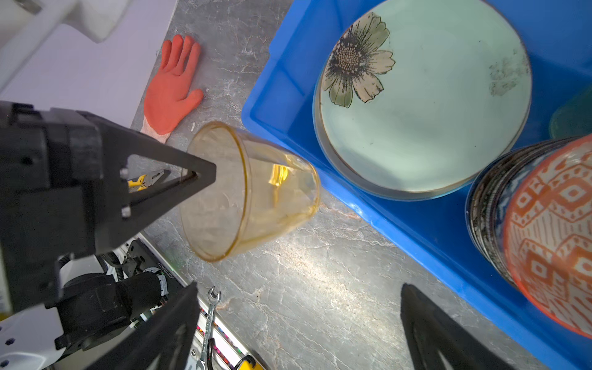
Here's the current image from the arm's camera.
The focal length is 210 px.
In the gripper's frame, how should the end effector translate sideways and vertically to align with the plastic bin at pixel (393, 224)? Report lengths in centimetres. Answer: right 8.1 and down 2.5
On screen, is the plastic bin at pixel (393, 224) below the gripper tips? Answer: no
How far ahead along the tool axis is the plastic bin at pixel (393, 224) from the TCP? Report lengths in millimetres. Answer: 78
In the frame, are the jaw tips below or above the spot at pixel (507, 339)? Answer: above
